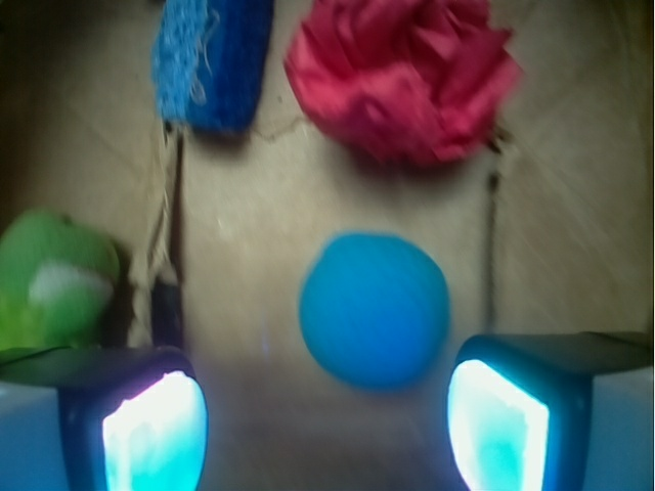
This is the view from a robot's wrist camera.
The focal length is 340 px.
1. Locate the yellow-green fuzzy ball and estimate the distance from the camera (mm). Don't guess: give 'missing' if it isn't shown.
(51, 276), 82 mm
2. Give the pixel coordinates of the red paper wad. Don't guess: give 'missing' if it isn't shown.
(404, 71)
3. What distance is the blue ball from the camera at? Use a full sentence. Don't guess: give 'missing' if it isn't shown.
In camera coordinates, the blue ball has a depth of 80 mm.
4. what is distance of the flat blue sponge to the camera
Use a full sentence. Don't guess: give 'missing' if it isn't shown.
Relative to the camera, the flat blue sponge sits at a depth of 89 mm.
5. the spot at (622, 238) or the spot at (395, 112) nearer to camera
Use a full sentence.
Depth-wise, of the spot at (622, 238) and the spot at (395, 112), the nearer is the spot at (395, 112).
